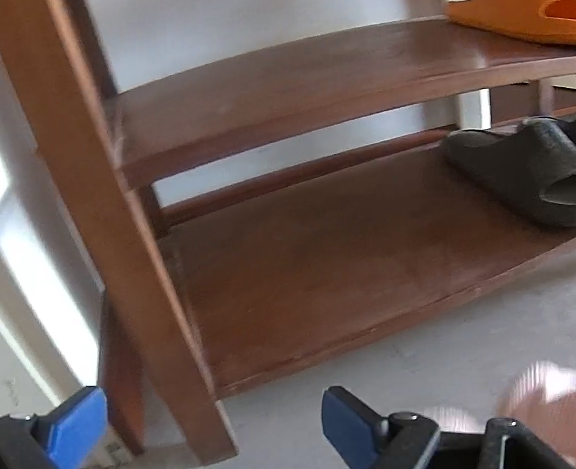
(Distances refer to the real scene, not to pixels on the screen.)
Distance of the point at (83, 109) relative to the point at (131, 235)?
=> That's roughly 7.8 centimeters.
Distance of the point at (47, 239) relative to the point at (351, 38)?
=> That's roughly 37.7 centimeters.
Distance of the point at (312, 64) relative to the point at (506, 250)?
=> That's roughly 24.9 centimeters.
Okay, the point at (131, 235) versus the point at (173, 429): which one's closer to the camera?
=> Looks like the point at (131, 235).
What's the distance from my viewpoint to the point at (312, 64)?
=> Depth: 36.4 centimeters.
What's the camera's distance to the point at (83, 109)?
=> Estimated at 20.7 centimeters.
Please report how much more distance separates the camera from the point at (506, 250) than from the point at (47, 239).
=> The point at (506, 250) is farther by 5.4 centimeters.
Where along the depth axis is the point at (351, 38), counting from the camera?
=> 46.9 centimeters.
